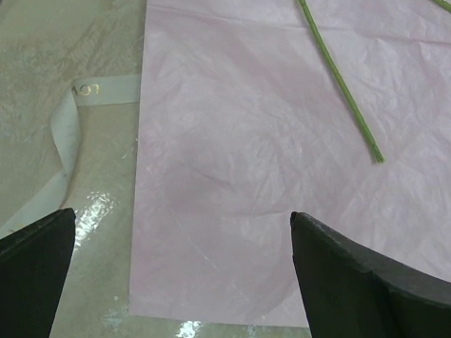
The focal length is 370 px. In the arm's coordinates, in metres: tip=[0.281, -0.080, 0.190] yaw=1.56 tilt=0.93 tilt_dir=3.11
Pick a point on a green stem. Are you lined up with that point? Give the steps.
Green stem: pixel (360, 119)
Spot straight below the gripper: (182, 205)
Error right in the picture ≈ 0.163 m
Error up in the picture ≈ 0.079 m
Picture right, in the arm's axes = (cos(yaw), sin(yaw)) = (cos(1.56), sin(1.56)) = (0.011, 1.000)
Picture up, in the arm's axes = (-sin(yaw), cos(yaw)) = (-1.000, 0.011)
Move = error right × picture right + error up × picture up = 0.163 × (0.011, 1.000) + 0.079 × (-1.000, 0.011) = (-0.077, 0.164) m
Target = tip + move = (0.281, -0.080) + (-0.077, 0.164) = (0.204, 0.084) m
Length of the move = √((-0.077)² + 0.164²) = 0.181 m
Lined up (within 0.02 m)? 0.181 ≥ 0.02, so no
